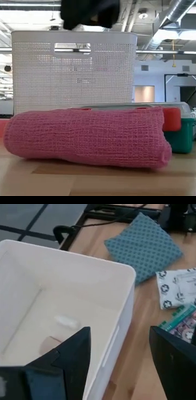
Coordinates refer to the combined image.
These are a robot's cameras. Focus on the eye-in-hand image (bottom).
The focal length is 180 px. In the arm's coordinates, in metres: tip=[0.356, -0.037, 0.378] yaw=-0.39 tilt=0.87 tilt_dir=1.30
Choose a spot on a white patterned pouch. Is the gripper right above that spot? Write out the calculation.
White patterned pouch: at (194, 286)
Going straight down, the gripper lands at: (132, 385)
Gap right in the picture ≈ 0.188 m
Gap up in the picture ≈ 0.244 m
Picture right, in the arm's axes = (cos(yaw), sin(yaw)) = (cos(-0.39), sin(-0.39)) = (0.925, -0.380)
Picture up, in the arm's axes = (-sin(yaw), cos(yaw)) = (0.380, 0.925)
Move = gap right × picture right + gap up × picture up = 0.188 × (0.925, -0.380) + 0.244 × (0.380, 0.925) = (0.267, 0.154) m
New position = tip + move = (0.356, -0.037) + (0.267, 0.154) = (0.623, 0.117) m
Length of the move = √(0.267² + 0.154²) = 0.308 m
Lined up (within 0.02 m)? 0.308 ≥ 0.02, so no
